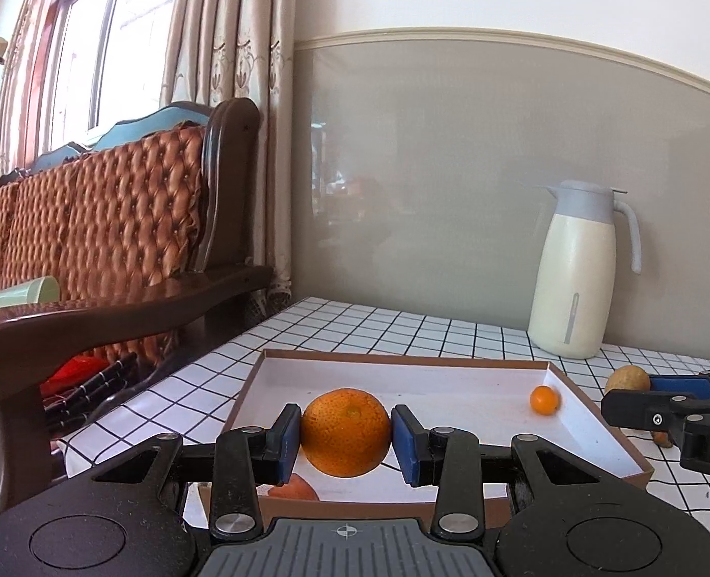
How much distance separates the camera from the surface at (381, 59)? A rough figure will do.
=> The camera is 0.66 meters from the surface at (381, 59).
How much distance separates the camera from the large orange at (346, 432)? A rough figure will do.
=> The camera is 0.13 meters from the large orange at (346, 432).
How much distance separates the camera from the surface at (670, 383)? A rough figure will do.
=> The camera is 0.15 meters from the surface at (670, 383).
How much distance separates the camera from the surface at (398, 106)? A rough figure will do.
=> The camera is 0.68 meters from the surface at (398, 106).
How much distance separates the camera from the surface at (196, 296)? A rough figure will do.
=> The camera is 0.53 meters from the surface at (196, 296).
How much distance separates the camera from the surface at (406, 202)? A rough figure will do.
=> The camera is 0.71 meters from the surface at (406, 202).
